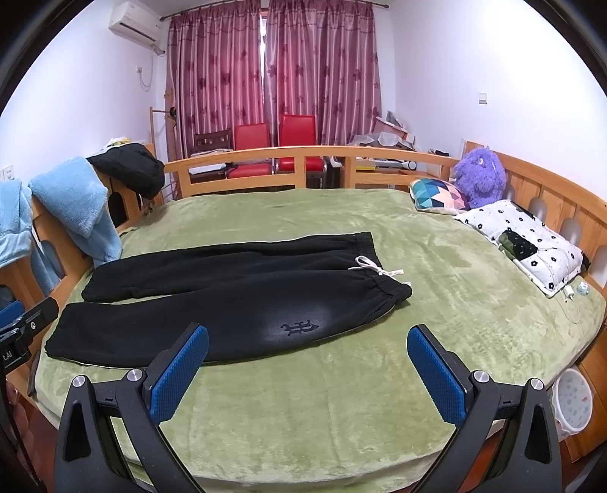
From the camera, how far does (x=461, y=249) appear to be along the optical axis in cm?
72.0

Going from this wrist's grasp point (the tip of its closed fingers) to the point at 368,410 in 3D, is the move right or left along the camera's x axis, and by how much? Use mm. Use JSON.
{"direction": "right", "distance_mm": 94}

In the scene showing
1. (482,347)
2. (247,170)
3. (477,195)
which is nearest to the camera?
(482,347)

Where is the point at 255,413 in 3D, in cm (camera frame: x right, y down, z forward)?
(-8.1, 23.9, 29.7)

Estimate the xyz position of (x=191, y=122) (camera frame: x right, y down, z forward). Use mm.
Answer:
(-1247, -1462, 1978)

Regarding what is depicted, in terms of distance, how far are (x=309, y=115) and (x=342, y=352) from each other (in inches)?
90.44

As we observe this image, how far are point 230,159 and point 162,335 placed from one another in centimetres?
97.1

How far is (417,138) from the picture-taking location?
1888mm

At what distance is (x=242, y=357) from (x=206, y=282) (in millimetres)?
251

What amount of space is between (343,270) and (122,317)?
57.0 cm

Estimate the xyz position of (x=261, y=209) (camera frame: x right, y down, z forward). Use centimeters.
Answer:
(-20.2, -21.9, 101.0)

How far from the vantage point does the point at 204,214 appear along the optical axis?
100.3 centimetres

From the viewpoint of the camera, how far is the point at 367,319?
1.469 feet

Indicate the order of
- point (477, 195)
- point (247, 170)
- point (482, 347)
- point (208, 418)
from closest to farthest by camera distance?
1. point (208, 418)
2. point (482, 347)
3. point (477, 195)
4. point (247, 170)

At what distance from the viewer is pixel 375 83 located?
198.9 centimetres

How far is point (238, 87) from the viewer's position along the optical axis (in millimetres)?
1869

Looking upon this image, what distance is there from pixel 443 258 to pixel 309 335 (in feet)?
1.713

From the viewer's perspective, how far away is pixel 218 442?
0.247 metres

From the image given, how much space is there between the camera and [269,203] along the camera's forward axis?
1.061 m

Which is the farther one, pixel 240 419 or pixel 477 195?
pixel 477 195

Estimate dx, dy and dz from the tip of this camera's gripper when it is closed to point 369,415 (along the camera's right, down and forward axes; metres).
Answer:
(0.094, 0.206, 0.164)

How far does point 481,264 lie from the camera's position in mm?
635

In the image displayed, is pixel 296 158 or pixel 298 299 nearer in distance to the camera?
pixel 298 299

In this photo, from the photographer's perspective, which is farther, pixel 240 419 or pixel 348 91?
pixel 348 91

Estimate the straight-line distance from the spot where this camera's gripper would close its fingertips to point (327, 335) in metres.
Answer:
0.320

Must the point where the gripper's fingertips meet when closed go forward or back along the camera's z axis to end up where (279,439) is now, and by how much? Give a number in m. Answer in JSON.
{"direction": "forward", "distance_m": 0.133}

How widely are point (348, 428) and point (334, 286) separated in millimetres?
321
